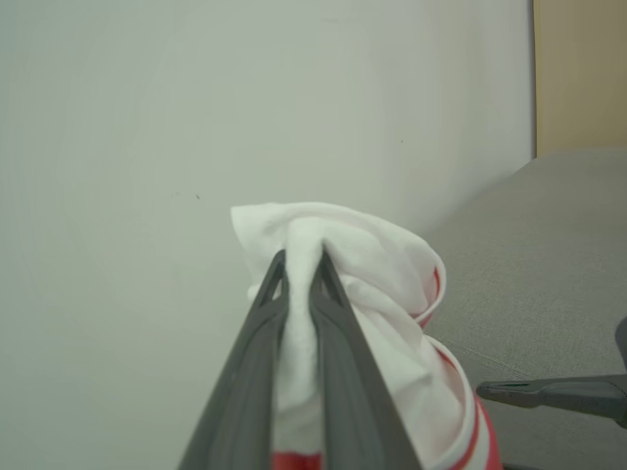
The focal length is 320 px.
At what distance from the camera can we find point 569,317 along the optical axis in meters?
0.434

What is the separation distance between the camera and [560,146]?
3.703ft

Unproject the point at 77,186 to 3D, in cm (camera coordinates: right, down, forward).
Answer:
(-33.8, -7.1, 43.3)

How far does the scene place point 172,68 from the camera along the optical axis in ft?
1.626

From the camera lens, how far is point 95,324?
0.465 meters

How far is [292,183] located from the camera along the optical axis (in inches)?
26.57

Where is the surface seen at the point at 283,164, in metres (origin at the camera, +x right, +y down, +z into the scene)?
(-0.060, -0.145, 0.654)

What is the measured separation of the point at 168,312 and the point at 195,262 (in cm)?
9.8

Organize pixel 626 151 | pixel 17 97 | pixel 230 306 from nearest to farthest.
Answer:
pixel 17 97, pixel 230 306, pixel 626 151

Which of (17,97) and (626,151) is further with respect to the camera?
(626,151)

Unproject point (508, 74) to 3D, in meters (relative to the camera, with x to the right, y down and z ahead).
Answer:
(0.680, -0.562, 1.137)

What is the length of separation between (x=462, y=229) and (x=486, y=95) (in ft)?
1.991

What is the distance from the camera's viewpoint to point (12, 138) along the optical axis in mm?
379

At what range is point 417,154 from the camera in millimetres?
922

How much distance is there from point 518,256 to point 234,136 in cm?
56.1

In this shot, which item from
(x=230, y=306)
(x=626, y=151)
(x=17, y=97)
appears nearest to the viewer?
(x=17, y=97)

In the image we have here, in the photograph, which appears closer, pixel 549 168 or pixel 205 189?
pixel 205 189

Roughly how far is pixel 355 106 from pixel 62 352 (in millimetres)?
742

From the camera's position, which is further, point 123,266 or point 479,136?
point 479,136

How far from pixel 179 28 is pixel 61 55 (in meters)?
0.179

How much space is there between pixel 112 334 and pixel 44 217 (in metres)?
0.203

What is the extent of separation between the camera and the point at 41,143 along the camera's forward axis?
40.0 cm

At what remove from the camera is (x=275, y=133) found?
0.634 metres
